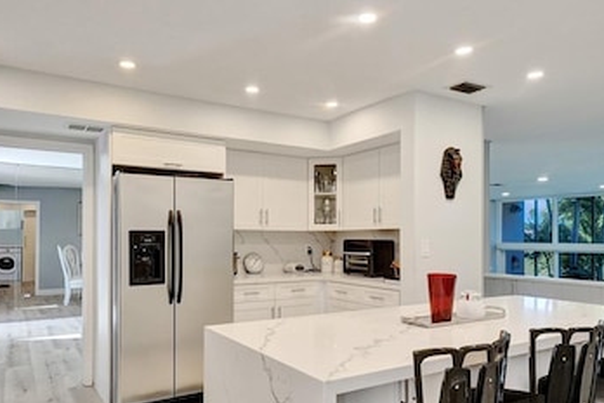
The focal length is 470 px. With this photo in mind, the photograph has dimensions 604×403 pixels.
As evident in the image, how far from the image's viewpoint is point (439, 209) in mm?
4096

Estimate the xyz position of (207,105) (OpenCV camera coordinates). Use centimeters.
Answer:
(-85, -85, 424)

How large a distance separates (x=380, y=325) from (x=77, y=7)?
7.41ft

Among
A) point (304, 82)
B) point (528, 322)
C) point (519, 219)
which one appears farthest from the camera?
point (519, 219)

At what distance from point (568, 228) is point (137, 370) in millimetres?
11869

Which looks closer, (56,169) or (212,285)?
(212,285)

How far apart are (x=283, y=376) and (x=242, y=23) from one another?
204 cm

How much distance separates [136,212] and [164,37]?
55.0 inches

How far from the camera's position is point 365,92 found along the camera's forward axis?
406 centimetres

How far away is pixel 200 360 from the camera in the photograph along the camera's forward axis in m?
3.84

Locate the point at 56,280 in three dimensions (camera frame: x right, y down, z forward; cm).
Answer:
(-533, 172, 992)

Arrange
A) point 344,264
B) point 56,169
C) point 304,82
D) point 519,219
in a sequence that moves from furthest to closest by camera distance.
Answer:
point 519,219, point 56,169, point 344,264, point 304,82

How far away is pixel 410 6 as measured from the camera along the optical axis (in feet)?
8.52

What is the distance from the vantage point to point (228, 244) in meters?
4.06

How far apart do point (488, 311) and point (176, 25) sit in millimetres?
2329

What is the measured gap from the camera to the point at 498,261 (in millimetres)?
13568

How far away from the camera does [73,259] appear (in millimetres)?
8269

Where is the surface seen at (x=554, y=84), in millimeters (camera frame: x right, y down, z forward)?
(1962, -901, 3858)

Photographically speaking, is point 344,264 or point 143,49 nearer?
point 143,49

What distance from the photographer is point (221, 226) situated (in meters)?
4.04

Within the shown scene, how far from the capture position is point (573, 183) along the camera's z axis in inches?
394

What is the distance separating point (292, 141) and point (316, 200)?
0.89m

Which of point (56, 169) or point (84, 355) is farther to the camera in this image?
point (56, 169)
